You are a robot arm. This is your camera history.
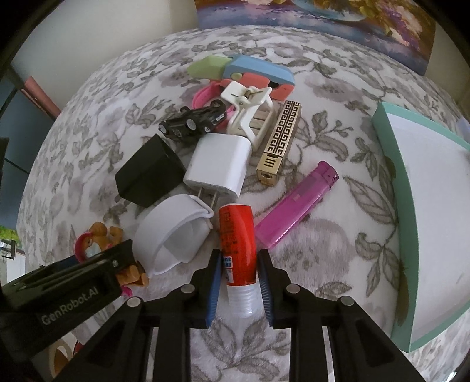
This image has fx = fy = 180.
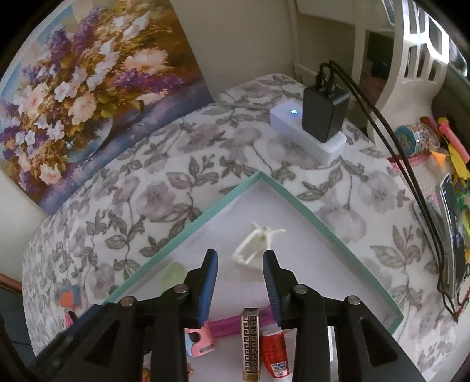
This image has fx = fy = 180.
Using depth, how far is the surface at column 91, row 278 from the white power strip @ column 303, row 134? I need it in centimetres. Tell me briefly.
Roughly 39.8 cm.

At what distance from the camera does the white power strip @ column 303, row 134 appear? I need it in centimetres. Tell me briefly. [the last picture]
The white power strip @ column 303, row 134 sits about 21.0 cm away.

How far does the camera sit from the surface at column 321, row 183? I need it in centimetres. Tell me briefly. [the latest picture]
Depth: 20.7 cm.

